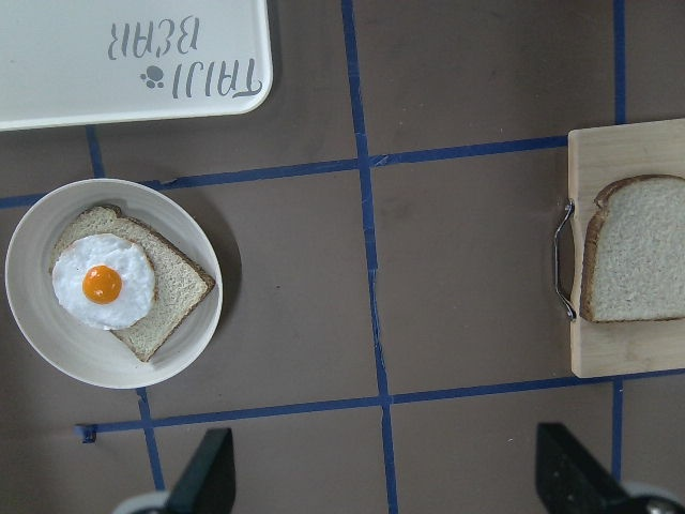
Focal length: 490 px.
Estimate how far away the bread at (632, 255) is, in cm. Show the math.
Physical span: about 13.2 cm
Endpoints: (632, 178), (632, 320)
Apparent span = 320 - 178 = 142 px
Distance from the camera = focal length * physical span / apparent span = 490 * 13.2 / 142 = 45.5 cm
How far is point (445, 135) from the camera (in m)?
0.454
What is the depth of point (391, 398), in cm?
50.4
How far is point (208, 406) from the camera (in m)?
0.505
